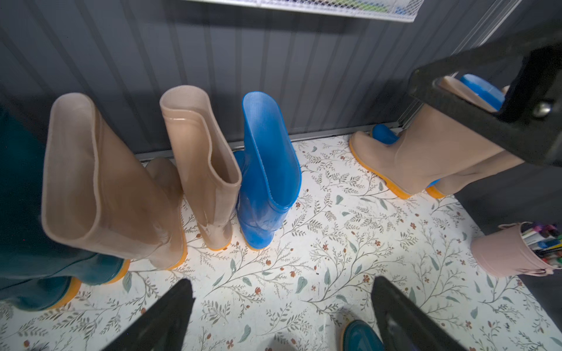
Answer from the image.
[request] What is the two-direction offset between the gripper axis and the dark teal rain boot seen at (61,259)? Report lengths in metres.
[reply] Aligning the claw with the dark teal rain boot seen at (61,259) in gripper coordinates takes 0.256 metres to the left and 0.097 metres down.
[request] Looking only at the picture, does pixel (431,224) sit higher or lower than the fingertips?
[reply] In the picture, pixel (431,224) appears higher than the fingertips.
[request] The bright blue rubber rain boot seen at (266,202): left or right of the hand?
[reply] Relative to the gripper, the bright blue rubber rain boot seen at (266,202) is on the left.
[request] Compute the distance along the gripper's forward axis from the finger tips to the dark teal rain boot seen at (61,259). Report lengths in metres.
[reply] Only counting the approach direction, the dark teal rain boot seen at (61,259) is forward of the fingertip plane by 0.101 metres.
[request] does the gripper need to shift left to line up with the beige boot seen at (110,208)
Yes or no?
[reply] Yes
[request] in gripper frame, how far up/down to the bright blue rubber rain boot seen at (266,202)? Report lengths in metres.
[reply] The up/down offset of the bright blue rubber rain boot seen at (266,202) from the tool axis, in the gripper's own frame, is 0.033 metres down.
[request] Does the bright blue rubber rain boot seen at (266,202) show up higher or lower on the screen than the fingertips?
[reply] In the image, the bright blue rubber rain boot seen at (266,202) appears higher than the fingertips.
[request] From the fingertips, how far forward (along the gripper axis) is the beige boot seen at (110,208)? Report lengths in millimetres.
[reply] To be level with the beige boot seen at (110,208), the gripper must still advance 86 millimetres.
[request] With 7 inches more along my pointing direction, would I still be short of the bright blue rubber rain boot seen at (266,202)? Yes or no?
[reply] No
